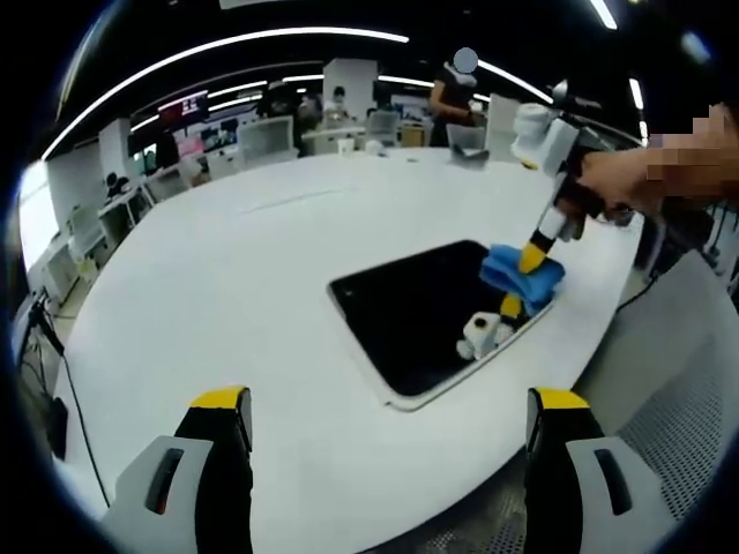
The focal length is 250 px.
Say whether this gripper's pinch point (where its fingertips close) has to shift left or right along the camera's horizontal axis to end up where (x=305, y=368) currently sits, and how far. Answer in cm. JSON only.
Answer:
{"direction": "left", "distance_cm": 6.3}

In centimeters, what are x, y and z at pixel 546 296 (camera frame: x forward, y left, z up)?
(23.9, -19.2, -1.6)

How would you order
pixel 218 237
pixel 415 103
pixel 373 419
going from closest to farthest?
pixel 373 419, pixel 218 237, pixel 415 103

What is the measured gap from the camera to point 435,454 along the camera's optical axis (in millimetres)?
137

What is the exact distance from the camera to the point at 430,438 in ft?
0.481

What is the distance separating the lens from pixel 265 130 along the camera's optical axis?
1442 mm

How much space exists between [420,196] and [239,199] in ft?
1.587

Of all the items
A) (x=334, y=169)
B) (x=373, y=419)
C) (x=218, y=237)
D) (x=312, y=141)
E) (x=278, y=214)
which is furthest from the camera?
(x=312, y=141)

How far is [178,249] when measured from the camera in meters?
0.361

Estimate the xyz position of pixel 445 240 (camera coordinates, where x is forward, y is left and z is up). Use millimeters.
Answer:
(366, -97, 64)

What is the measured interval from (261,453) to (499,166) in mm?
1261

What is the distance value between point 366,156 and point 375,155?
0.197 feet

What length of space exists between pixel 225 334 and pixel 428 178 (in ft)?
2.162

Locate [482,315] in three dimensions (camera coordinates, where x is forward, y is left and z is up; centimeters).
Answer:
(23.5, -10.2, -3.5)

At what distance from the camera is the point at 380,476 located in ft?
0.409

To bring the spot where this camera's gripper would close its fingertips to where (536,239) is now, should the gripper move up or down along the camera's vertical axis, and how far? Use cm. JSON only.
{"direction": "up", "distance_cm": 9.8}

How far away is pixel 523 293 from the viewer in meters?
0.253

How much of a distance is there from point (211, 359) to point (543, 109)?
0.423m

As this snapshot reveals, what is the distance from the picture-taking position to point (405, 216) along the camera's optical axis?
0.436 m

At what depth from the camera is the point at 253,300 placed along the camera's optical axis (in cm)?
25.7

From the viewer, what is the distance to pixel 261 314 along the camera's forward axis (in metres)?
0.240

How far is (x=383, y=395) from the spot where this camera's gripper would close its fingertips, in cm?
6.2

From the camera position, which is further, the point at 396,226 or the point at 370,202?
the point at 370,202

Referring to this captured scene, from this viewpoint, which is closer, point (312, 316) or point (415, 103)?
point (312, 316)

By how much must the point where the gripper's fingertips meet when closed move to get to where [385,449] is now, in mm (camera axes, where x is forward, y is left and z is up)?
(16, -5, -65)

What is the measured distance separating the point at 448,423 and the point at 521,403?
0.067 meters

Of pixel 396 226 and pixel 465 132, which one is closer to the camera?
pixel 396 226
